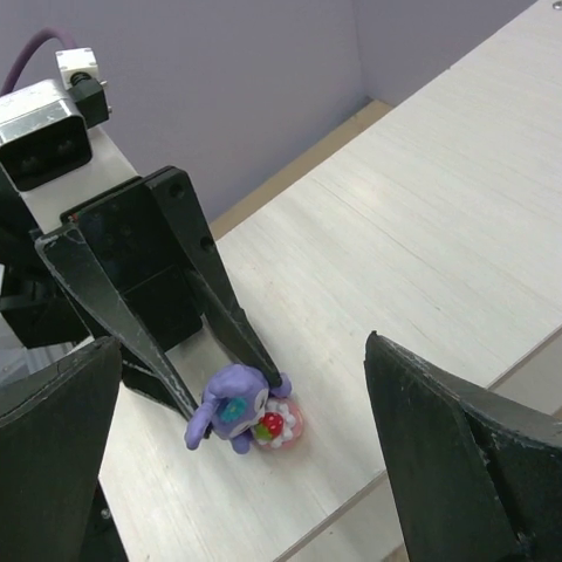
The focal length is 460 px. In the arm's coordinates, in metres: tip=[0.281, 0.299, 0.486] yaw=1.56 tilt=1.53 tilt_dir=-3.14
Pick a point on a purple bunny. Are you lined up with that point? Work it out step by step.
Purple bunny: pixel (233, 397)
Where the gripper would land if lowered vertically: (318, 454)
Gap right in the picture ~ -0.023 m
Gap up in the picture ~ 0.009 m
Picture right, in the arm's axes = (cos(yaw), sin(yaw)) = (cos(1.56), sin(1.56)) = (0.011, 1.000)
Picture up, in the arm's axes = (-sin(yaw), cos(yaw)) = (-1.000, 0.011)
Move = gap right * picture right + gap up * picture up = -0.023 * (0.011, 1.000) + 0.009 * (-1.000, 0.011) = (-0.009, -0.023) m
Goal = tip + move = (0.281, 0.299) + (-0.009, -0.023) = (0.272, 0.276) m
Distance to move = sqrt((-0.009)**2 + (-0.023)**2) = 0.025 m
Lined up (within 0.02 m)? 0.025 >= 0.02, so no
